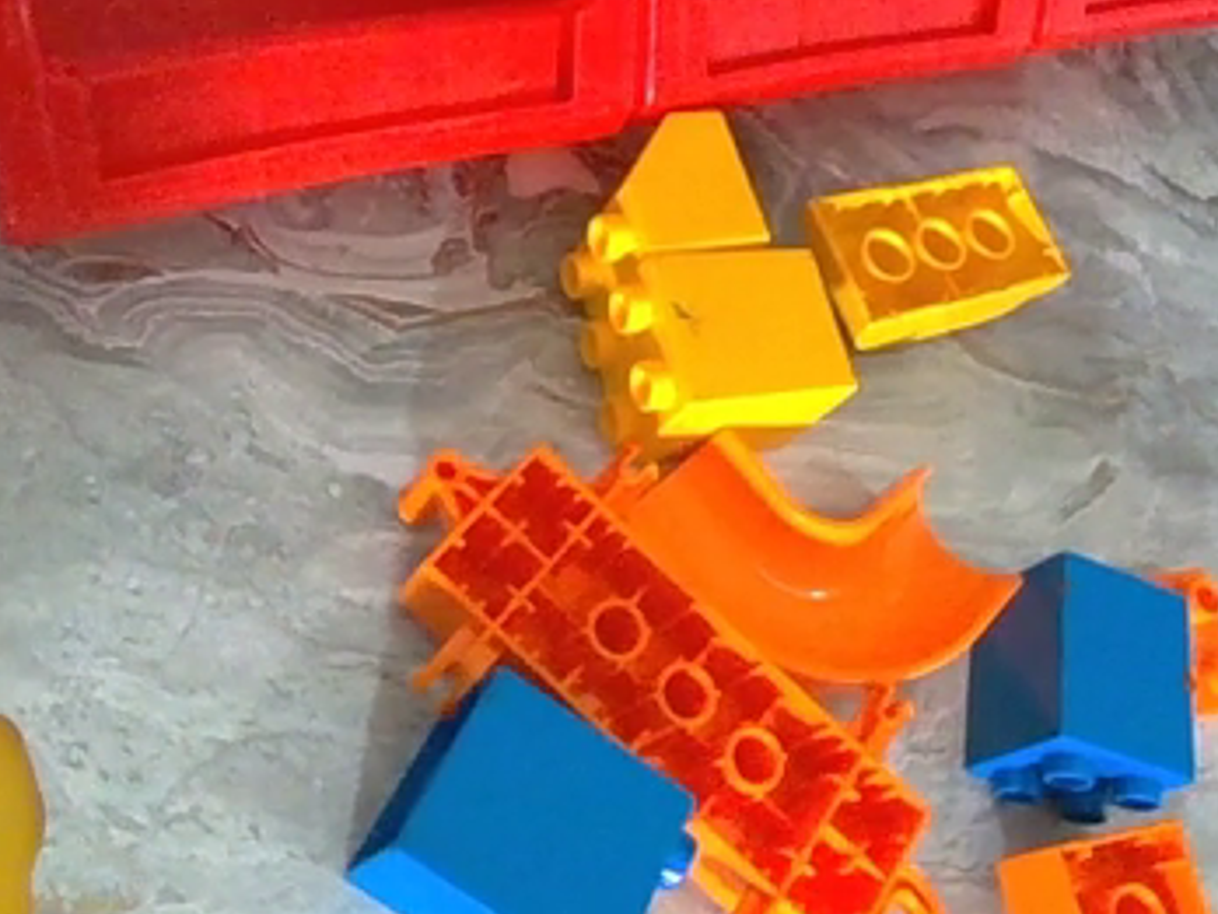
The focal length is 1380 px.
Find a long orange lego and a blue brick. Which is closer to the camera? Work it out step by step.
Long orange lego: pixel (845, 604), depth ≈ 27.0 cm
Blue brick: pixel (526, 842), depth ≈ 20.2 cm
Depths: 20.2 < 27.0
Closer: blue brick
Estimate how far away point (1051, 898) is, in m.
0.250
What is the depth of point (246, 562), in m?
0.235
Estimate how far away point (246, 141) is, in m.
0.234
